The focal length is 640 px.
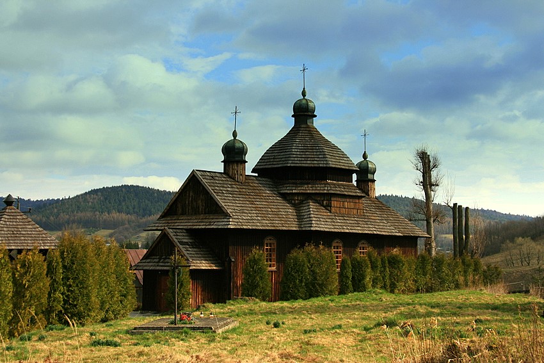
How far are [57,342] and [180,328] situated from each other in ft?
10.6

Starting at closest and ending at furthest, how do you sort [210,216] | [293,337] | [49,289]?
[293,337], [49,289], [210,216]

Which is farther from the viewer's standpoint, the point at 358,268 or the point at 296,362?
the point at 358,268

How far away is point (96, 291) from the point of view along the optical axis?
68.4 feet

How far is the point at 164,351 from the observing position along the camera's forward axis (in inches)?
520

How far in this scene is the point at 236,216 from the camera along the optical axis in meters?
27.9

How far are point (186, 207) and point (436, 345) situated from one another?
21.6 metres

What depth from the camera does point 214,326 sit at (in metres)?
17.0

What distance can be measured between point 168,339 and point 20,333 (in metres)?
5.19

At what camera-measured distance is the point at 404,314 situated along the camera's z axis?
65.3ft

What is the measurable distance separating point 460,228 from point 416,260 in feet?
35.2

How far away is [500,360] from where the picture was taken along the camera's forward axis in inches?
348

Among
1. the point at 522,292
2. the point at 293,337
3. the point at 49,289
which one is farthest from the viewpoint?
the point at 522,292

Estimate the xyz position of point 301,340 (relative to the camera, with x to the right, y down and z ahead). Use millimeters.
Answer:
(708, 3778, 15320)

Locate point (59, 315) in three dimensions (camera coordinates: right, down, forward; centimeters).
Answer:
(-655, 413, 1980)

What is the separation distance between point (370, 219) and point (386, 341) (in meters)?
19.8

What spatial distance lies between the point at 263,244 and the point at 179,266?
9.15 m

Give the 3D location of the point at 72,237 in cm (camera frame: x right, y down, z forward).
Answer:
(-632, 179, 2041)

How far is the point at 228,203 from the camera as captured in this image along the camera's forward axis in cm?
2848

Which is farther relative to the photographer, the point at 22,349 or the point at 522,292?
the point at 522,292

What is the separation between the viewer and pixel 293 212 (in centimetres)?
3067

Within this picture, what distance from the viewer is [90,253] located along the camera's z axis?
20.6 metres
